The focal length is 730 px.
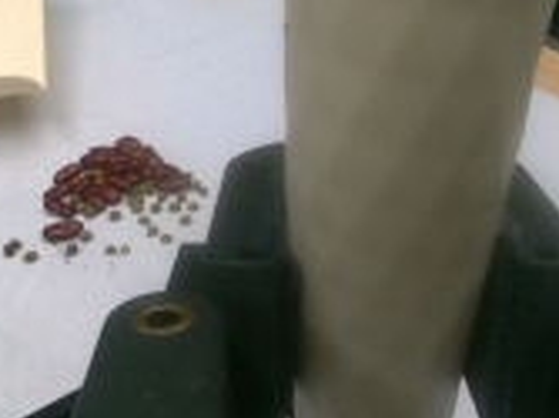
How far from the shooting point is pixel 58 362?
10.70 inches

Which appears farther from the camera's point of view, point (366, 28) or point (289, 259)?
point (289, 259)

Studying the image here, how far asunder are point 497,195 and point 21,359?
0.237m

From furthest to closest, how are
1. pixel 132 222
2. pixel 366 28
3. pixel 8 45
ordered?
pixel 8 45, pixel 132 222, pixel 366 28

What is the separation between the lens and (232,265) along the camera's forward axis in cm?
7.8

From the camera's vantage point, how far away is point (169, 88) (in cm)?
42.4

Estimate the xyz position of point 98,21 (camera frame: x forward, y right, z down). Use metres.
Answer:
(0.483, -0.119, -0.124)

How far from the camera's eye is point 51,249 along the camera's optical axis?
12.50 inches

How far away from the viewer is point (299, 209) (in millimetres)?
78

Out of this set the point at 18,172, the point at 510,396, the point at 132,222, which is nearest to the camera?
the point at 510,396

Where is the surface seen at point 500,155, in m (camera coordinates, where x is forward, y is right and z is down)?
(0.069, 0.021, -0.005)

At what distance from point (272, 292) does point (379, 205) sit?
16mm

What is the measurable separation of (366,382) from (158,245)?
0.243 meters

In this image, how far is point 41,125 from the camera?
1.272 feet

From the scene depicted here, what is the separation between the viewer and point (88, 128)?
38.8 cm

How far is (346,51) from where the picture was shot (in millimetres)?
62

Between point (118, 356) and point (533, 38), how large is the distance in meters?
0.047

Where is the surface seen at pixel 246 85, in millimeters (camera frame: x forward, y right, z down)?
(431, -19, -74)

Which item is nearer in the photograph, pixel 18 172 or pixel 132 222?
pixel 132 222

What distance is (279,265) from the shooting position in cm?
8.0

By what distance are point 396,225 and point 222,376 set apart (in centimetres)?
2.2

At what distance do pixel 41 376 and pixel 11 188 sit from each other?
114 millimetres

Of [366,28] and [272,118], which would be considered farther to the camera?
[272,118]
